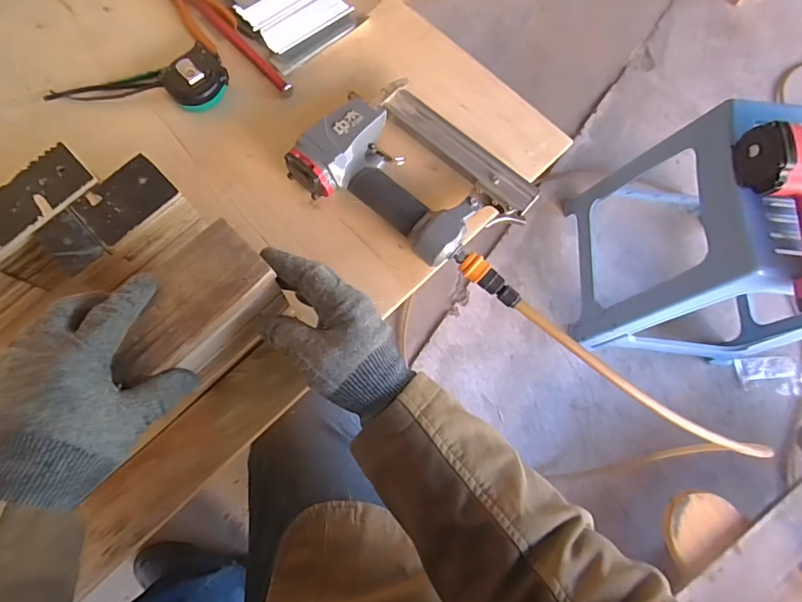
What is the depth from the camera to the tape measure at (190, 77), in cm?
53.0
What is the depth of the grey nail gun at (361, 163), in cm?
48.0
